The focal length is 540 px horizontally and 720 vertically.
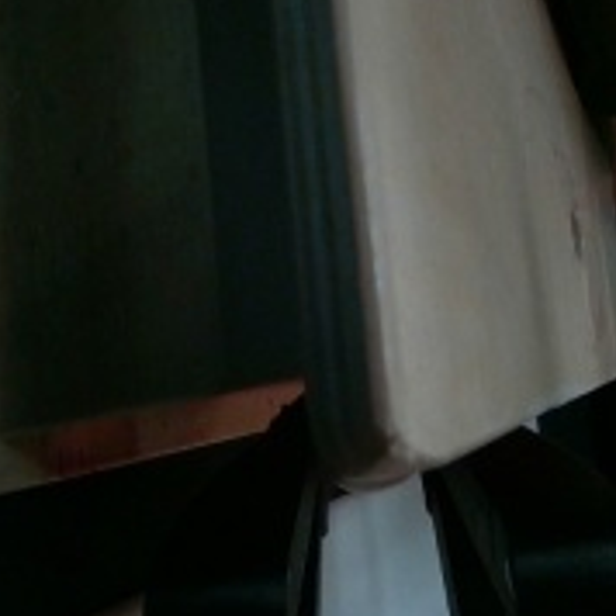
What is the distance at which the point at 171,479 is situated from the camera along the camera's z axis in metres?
0.156

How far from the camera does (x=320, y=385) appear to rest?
0.193ft

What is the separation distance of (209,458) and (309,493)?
3.00 inches

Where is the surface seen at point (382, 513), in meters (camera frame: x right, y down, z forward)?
(0.031, 0.063, 0.220)

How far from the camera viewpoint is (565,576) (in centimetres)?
6.9

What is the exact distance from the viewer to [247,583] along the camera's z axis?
7.2 cm

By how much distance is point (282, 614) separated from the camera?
0.233ft

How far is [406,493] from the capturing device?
0.234 meters

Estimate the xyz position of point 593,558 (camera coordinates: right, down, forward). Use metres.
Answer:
(0.038, 0.025, 0.069)

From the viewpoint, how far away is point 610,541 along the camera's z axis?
6.9 cm

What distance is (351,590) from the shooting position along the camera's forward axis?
201mm

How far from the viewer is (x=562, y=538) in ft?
0.230

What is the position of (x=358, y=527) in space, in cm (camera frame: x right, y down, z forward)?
(2.0, 6.4, 20.9)
